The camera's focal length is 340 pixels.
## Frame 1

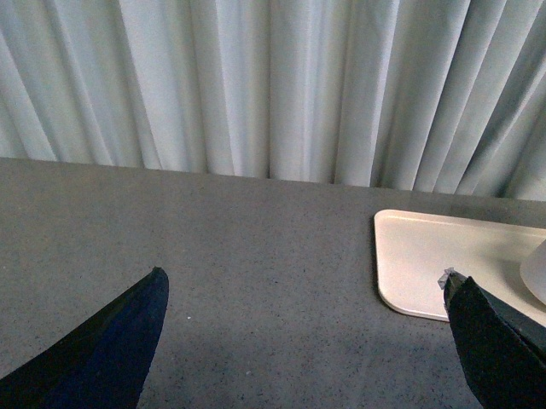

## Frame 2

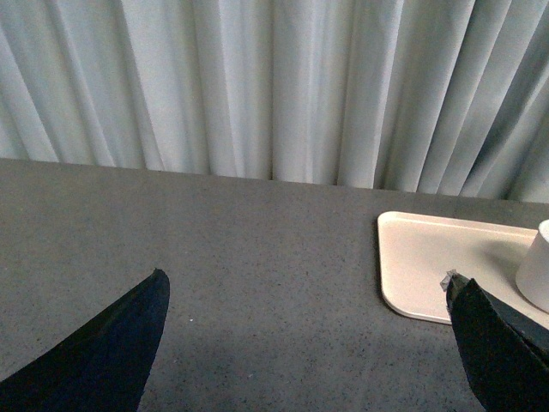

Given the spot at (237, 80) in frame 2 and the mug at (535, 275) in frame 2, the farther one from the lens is the spot at (237, 80) in frame 2.
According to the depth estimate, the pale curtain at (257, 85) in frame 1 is 0.62 metres from the camera.
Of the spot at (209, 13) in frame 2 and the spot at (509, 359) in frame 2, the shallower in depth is the spot at (509, 359) in frame 2.
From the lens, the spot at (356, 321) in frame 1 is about 0.39 metres away.
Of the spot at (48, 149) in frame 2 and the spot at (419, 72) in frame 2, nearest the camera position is the spot at (419, 72) in frame 2.
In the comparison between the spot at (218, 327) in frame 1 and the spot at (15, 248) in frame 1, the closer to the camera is the spot at (218, 327) in frame 1.
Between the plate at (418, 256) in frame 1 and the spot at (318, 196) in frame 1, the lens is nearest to the plate at (418, 256) in frame 1.
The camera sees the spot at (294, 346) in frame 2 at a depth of 0.36 metres.
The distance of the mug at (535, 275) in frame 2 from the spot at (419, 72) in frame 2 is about 0.35 metres.
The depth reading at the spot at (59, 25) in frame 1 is 0.56 metres.
